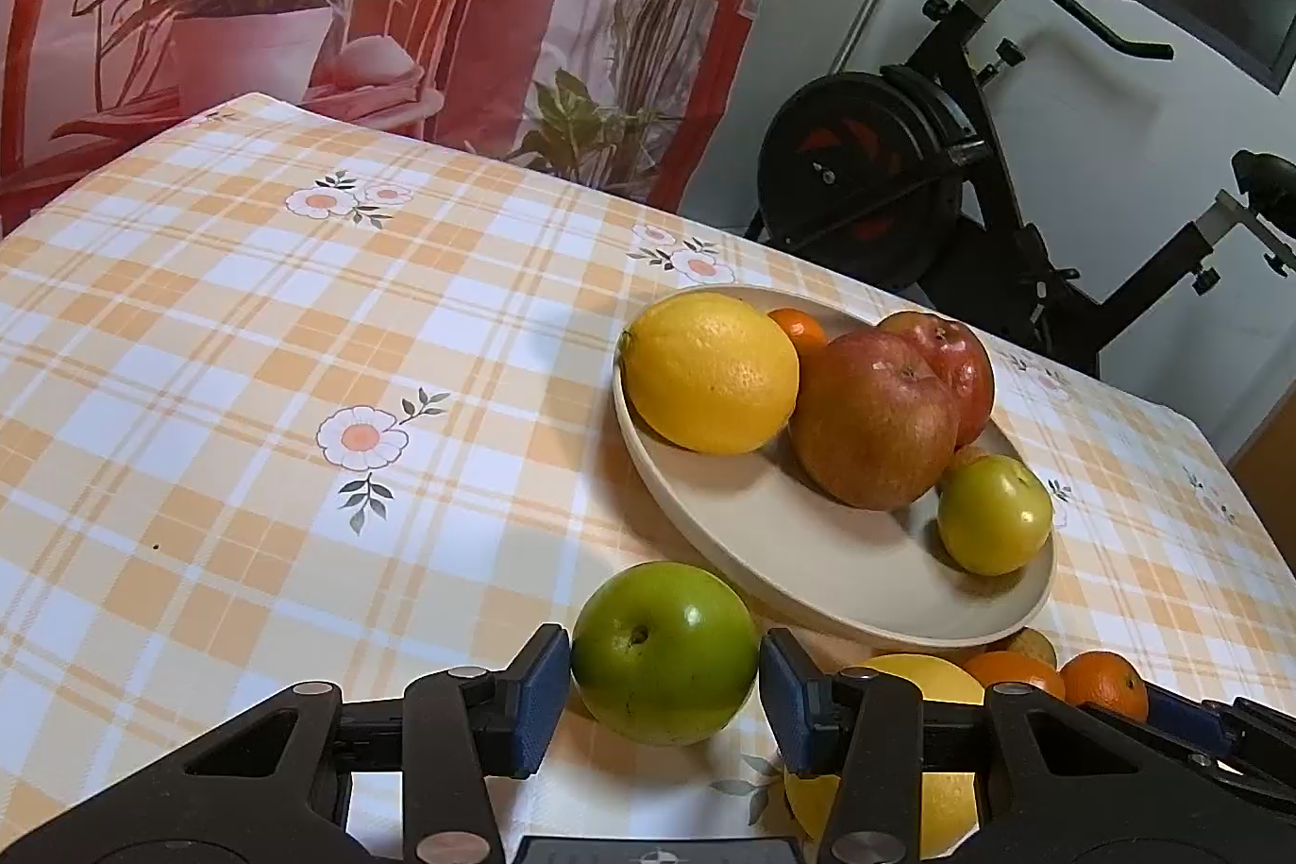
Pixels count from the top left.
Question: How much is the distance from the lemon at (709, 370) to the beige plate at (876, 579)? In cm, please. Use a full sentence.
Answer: The straight-line distance between the lemon at (709, 370) and the beige plate at (876, 579) is 9.6cm.

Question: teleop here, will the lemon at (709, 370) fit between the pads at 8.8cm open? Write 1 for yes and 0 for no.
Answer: 1

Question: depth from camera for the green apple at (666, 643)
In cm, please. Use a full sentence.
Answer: The camera sees the green apple at (666, 643) at a depth of 14.1cm.

